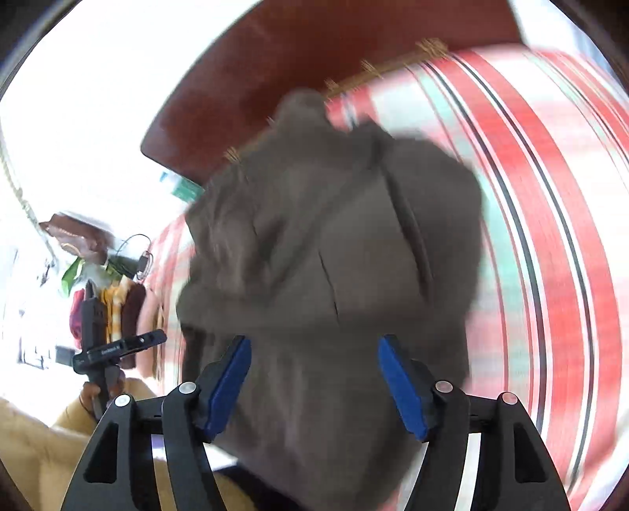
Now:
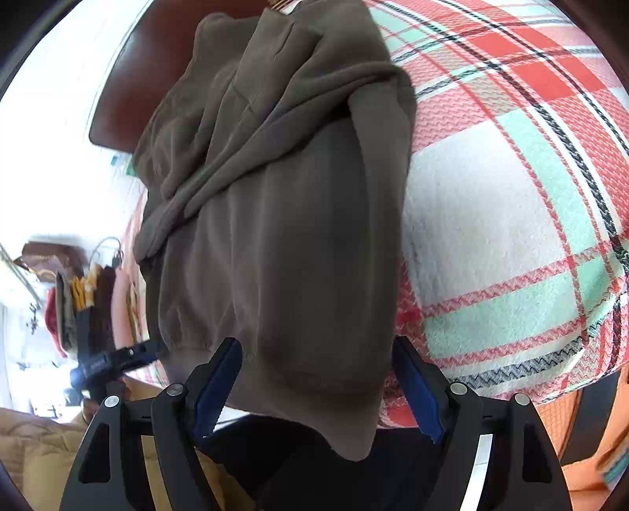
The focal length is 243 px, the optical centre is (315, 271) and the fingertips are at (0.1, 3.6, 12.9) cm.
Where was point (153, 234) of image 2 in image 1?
[203, 318]
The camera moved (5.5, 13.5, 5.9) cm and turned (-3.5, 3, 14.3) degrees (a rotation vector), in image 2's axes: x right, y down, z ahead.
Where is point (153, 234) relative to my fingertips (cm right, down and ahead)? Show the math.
In image 1: (203, 318)
Lens distortion: too large to triangulate
Estimated depth ≈ 26.3 cm
Right of the camera ≈ -21.1 cm
Down from the camera ≈ -4.9 cm
From the fingertips = (right, down, depth) - fingertips = (-21.1, -4.9, 26.3) - (0.1, 3.6, 12.9) = (-21.2, -8.5, 13.4) cm
Between the fingers? no
